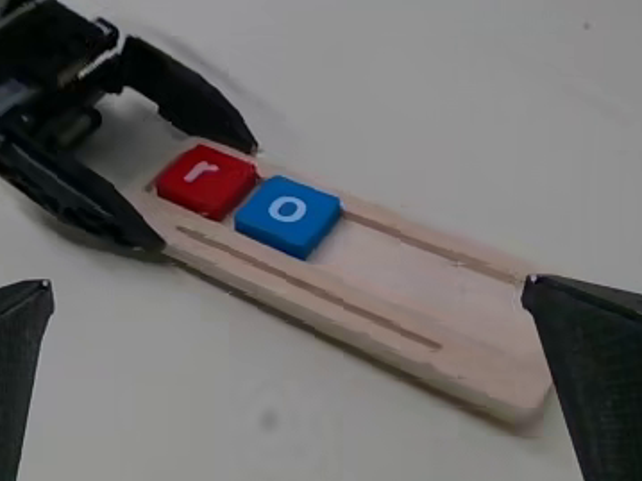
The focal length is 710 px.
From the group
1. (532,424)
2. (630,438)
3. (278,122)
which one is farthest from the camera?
(278,122)

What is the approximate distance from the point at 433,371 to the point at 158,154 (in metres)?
0.154

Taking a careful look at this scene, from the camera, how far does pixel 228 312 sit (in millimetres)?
255

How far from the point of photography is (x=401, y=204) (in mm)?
300

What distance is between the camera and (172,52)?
372 millimetres

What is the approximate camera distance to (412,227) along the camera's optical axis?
0.900ft

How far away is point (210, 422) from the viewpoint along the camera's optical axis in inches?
8.73

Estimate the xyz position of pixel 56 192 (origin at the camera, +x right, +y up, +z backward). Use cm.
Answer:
(-10.1, 1.8, -25.8)

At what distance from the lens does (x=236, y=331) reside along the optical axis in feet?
0.817

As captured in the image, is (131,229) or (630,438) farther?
(131,229)

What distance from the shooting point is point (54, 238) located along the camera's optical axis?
0.278 meters

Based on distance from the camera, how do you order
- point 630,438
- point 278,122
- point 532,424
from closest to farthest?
point 630,438
point 532,424
point 278,122

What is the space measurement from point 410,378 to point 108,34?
0.624ft

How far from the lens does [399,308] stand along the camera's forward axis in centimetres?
24.6

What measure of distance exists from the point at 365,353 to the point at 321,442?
0.037 metres

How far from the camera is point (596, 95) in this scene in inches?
14.40

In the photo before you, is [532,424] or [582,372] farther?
[532,424]

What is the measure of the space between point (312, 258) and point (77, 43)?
136mm

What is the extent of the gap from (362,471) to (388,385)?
0.032m

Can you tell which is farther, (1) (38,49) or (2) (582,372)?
(1) (38,49)

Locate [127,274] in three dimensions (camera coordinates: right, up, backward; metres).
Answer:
(-0.075, -0.013, -0.266)

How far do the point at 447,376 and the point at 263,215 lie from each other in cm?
9.0

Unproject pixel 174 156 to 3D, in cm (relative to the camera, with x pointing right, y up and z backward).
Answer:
(-6.3, 3.6, -29.8)
